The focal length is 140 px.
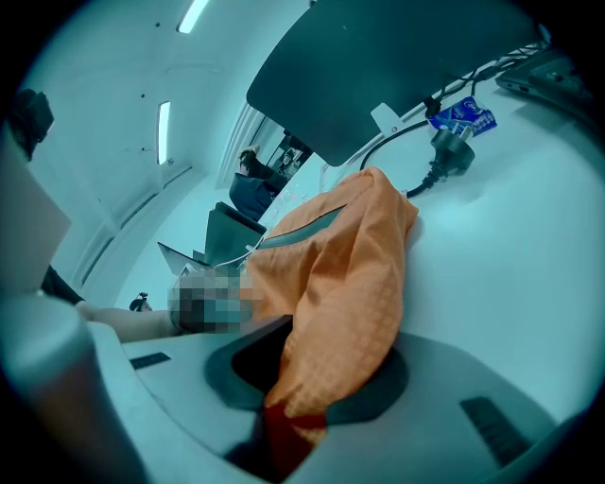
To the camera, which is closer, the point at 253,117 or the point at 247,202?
the point at 247,202

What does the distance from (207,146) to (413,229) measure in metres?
4.005

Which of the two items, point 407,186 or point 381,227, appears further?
point 407,186

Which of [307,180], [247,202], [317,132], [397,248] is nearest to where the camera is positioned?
[397,248]

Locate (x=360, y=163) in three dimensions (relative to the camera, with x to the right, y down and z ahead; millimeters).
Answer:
(107, -158, 244)

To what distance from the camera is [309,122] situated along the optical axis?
21.5cm

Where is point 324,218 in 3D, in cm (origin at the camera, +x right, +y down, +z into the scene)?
(1.6, -2.1, 11.5)

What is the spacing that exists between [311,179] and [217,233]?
451 mm

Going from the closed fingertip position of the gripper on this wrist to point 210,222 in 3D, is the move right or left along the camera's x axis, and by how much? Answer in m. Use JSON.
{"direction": "left", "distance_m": 0.378}

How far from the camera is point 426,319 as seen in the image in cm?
7.0

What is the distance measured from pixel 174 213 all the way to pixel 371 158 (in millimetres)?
3632

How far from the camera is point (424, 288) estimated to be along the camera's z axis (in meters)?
0.080

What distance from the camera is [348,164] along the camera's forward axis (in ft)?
0.938

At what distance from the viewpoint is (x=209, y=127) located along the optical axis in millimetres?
2165

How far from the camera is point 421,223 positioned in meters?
0.103

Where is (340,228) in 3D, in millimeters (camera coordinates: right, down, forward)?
(24, -11, 95)

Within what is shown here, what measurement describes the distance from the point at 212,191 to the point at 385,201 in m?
3.974

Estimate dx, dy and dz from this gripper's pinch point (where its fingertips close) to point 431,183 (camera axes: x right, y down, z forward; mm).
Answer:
(124, -110, -5)

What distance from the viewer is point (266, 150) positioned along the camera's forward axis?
9.945 ft

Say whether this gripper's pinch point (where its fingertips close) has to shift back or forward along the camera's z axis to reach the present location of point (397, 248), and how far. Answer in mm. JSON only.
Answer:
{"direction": "back", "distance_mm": 26}

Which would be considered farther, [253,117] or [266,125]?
[266,125]

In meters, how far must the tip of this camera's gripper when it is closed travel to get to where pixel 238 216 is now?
0.503

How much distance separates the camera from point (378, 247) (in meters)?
0.078

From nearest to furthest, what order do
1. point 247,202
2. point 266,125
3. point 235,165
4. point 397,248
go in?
point 397,248 < point 247,202 < point 266,125 < point 235,165

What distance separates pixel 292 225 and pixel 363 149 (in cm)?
23.2

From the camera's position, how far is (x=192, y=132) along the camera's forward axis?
2177 millimetres

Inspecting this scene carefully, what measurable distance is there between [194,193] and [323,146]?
3.777 metres
